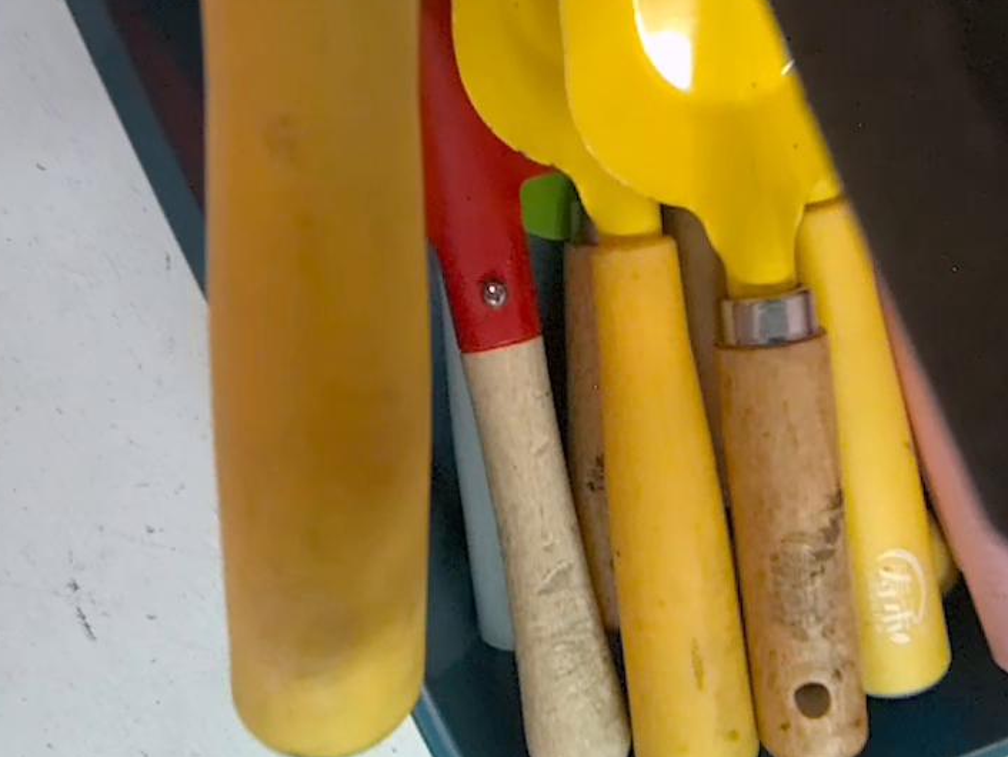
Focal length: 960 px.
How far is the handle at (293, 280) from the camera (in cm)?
9.8
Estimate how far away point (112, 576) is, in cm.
24.7
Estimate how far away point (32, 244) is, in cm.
21.5
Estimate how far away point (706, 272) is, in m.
0.187
